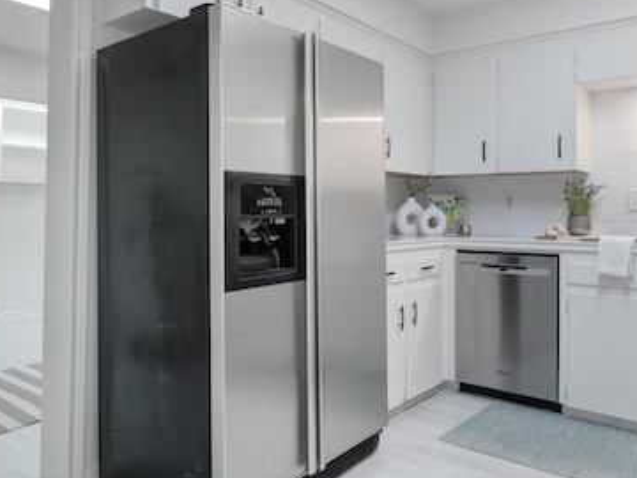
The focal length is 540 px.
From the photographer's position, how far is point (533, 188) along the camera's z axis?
3551mm

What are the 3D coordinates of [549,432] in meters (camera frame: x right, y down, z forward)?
(1.21, 1.01, 2.74)

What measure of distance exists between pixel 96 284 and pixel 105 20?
1095 millimetres

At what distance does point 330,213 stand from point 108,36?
3.96ft

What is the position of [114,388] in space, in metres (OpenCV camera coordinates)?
(-0.81, 0.60, 2.30)

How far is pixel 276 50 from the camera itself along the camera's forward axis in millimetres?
2016

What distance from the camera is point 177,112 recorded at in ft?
6.43

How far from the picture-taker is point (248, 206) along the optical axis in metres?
1.97

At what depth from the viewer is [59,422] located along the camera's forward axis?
7.77 feet

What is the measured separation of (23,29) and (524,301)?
3.98m

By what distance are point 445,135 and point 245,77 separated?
6.99 ft

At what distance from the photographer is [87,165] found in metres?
2.33

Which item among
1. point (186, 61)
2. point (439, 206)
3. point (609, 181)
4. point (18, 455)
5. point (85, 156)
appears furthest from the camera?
point (439, 206)

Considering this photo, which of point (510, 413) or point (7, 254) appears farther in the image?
point (7, 254)

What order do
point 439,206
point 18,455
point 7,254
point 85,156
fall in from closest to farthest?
point 85,156 < point 18,455 < point 439,206 < point 7,254

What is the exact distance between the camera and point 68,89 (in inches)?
90.7

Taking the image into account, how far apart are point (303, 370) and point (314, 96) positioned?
3.55 ft

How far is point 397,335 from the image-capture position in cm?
302

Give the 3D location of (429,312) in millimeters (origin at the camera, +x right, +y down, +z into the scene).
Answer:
(684, 446, 3260)

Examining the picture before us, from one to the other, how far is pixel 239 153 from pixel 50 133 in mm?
965

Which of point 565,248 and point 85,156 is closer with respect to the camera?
point 85,156

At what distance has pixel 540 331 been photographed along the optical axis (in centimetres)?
300

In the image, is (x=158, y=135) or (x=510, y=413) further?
(x=510, y=413)
